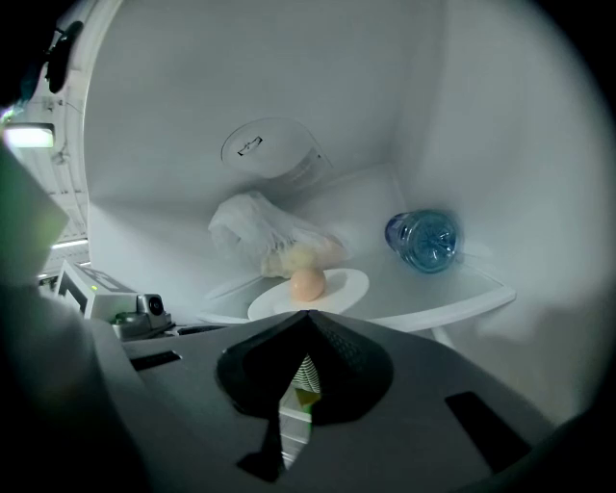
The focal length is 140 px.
Which is closer to where the photo was taken from, the spot at pixel (233, 146) or the spot at pixel (187, 213)? Answer: spot at pixel (233, 146)
Has the spot at pixel (194, 163) got more than 9 centimeters of space between it and the camera? Yes or no? Answer: Yes
Can you estimate how far the spot at pixel (329, 255) is from the spot at pixel (330, 240)? In centimetres, please. Digits only. Answer: 3.3
Range to the spot at pixel (320, 231)? In centimetres, please. Digits only. Answer: 31.6
Guess how far the spot at pixel (330, 240) is from the lens. In centimetres, please. Digits only. Answer: 31.3
Estimate the real-world distance between the spot at pixel (233, 146) and the spot at pixel (267, 166). In centimetres, please. Digits only. Answer: 5.9
